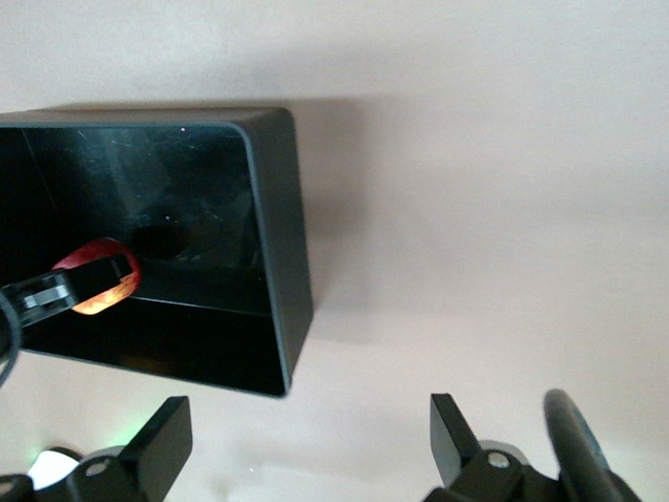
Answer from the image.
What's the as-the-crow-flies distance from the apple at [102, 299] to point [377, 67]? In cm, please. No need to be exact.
34
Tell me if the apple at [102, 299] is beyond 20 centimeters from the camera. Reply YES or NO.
YES
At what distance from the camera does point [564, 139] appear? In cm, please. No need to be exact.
30
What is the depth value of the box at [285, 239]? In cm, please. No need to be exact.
33
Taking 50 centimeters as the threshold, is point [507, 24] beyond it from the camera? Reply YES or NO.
NO
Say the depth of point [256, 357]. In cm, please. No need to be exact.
40
